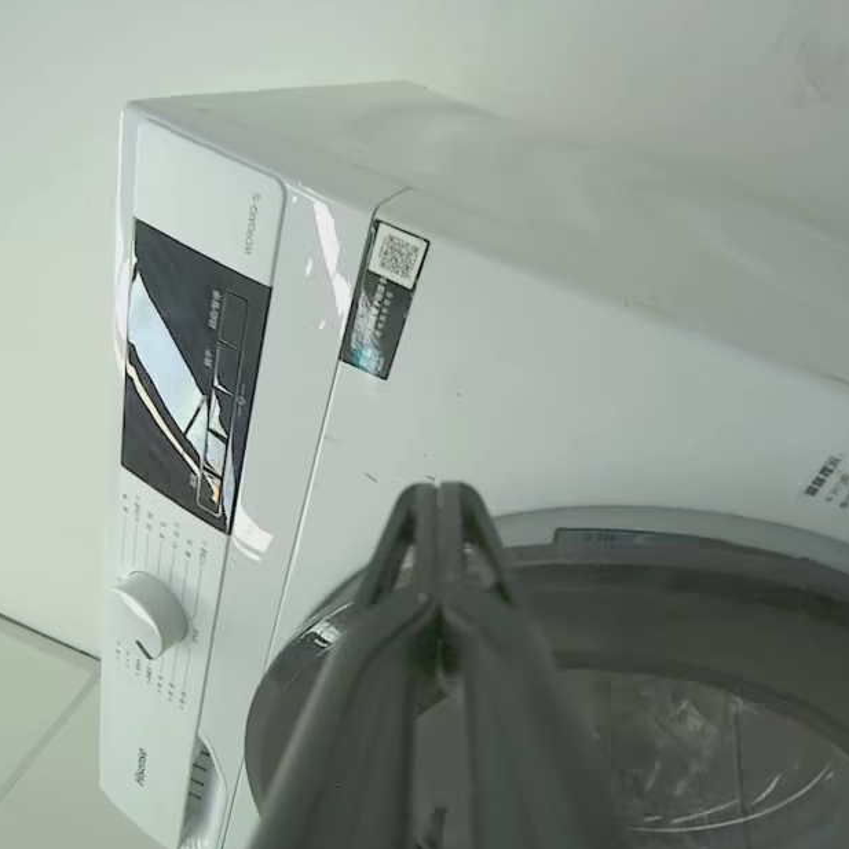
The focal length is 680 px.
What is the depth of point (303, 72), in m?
0.853
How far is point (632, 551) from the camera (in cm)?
28.9
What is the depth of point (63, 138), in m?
1.020
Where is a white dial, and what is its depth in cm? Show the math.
Location: (150, 614)
Edges: (121, 582), (169, 647)
Size in the image = sqrt((169 - 121)^2 + (647 - 582)^2) = 81 px
True size: about 5.3 cm
Depth = focal length * true size / size in the image = 680 * 5.3 / 81 = 44.5 cm
